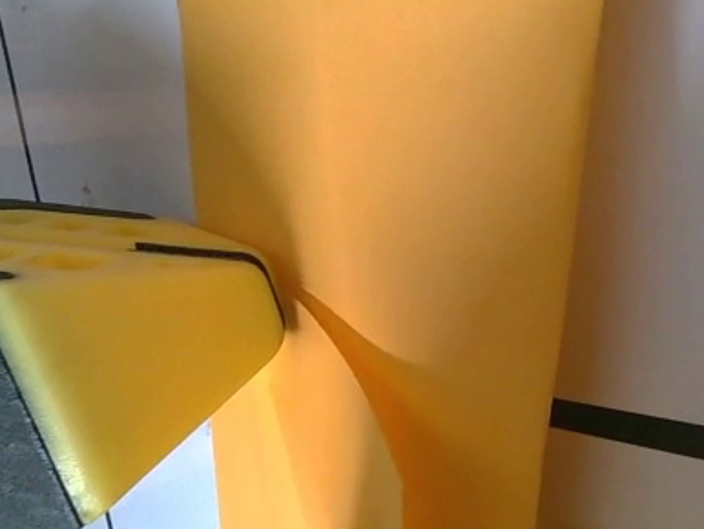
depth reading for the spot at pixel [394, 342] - 10.3 centimetres.
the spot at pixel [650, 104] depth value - 7.2 centimetres.
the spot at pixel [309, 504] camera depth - 13.0 centimetres.
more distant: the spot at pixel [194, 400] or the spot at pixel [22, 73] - The spot at pixel [22, 73].
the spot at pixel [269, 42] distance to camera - 11.5 centimetres.
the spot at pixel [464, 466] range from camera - 9.7 centimetres.
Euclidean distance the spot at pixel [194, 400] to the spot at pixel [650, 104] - 7.3 centimetres.
